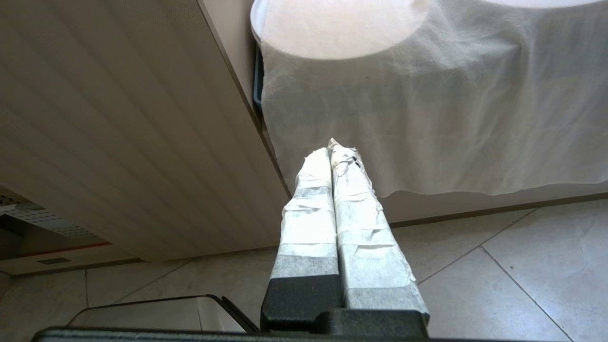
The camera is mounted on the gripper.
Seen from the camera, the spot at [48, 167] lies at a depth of 433 mm.
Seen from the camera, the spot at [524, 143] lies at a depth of 478 mm.
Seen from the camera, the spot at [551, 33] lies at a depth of 370 mm.
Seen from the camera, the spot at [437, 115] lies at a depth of 422 mm.
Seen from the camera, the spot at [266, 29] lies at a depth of 398 mm.
